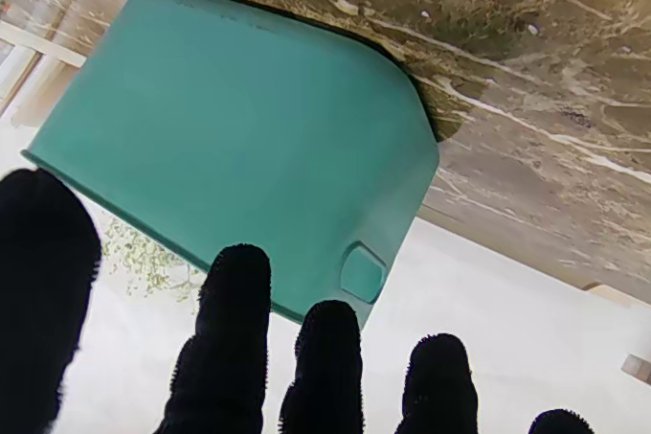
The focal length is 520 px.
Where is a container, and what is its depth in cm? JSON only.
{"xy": [238, 134], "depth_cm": 28.0}
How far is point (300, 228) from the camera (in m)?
0.27
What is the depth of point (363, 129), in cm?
27.1
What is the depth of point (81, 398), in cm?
76.8
